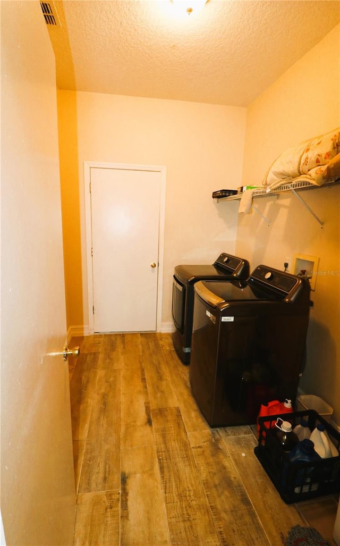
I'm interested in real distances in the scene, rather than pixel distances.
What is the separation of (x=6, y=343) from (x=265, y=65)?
106 inches

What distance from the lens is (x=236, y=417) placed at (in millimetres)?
1725

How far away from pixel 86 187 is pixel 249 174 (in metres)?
1.84

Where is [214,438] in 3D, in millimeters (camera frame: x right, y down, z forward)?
(303, 1114, 1676)

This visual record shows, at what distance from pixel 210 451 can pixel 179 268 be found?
1.63m

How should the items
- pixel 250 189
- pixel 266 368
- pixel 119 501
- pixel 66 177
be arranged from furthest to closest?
1. pixel 66 177
2. pixel 250 189
3. pixel 266 368
4. pixel 119 501

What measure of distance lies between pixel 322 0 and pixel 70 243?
2786 mm

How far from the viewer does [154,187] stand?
2891 mm

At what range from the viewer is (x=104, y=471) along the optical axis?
56.3 inches

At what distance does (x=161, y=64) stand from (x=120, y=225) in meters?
1.54

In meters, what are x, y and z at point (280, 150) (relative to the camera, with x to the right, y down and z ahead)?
(0.99, -1.10, 2.22)

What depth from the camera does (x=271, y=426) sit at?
1555 millimetres

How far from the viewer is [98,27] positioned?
67.8 inches

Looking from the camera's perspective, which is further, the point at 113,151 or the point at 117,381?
the point at 113,151

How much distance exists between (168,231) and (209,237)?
1.71ft

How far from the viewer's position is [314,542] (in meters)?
1.12

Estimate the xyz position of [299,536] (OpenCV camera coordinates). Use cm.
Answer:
(59, 121, 114)

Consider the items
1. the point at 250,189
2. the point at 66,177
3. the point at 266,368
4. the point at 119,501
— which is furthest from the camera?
the point at 66,177

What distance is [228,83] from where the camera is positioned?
7.73 feet

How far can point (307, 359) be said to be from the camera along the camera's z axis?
194 cm

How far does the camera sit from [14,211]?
500mm

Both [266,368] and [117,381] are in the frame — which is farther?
[117,381]
